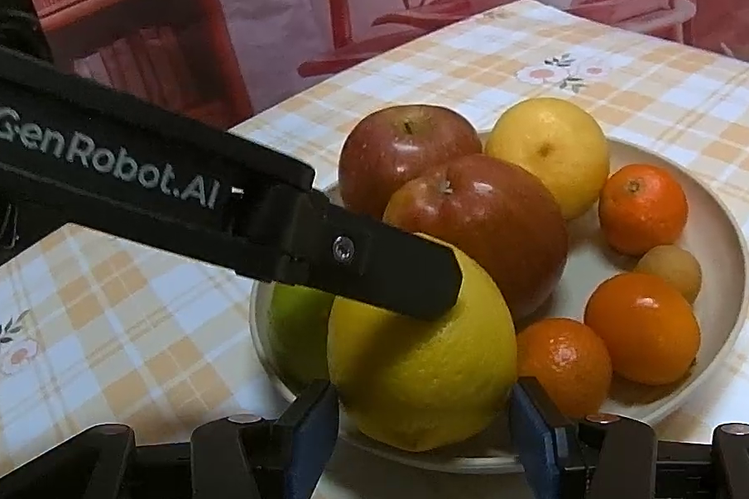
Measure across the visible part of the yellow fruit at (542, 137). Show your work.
Physical span ≈ 5.2 cm
Edges: (509, 109), (603, 187)
Span in pixels = √((603 − 509)² + (187 − 109)²) = 122 px
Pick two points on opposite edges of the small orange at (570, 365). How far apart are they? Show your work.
Physical span ≈ 3.3 cm
Edges: (526, 328), (606, 396)
Span in pixels = √((606 − 526)² + (396 − 328)²) = 105 px
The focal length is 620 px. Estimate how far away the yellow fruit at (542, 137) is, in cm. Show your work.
Distance from the camera = focal length × physical span / span in pixels = 620 × 5.2 / 122 = 26.4 cm
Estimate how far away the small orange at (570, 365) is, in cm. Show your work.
Distance from the camera = focal length × physical span / span in pixels = 620 × 3.3 / 105 = 19.5 cm
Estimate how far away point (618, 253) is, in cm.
25.6
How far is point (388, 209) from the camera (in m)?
0.226
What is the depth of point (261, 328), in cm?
22.5
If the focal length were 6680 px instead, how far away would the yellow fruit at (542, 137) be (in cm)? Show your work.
Distance from the camera = focal length × physical span / span in pixels = 6680 × 5.2 / 122 = 284.7 cm
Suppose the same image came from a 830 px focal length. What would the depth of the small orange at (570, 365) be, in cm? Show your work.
Distance from the camera = focal length × physical span / span in pixels = 830 × 3.3 / 105 = 26.1 cm
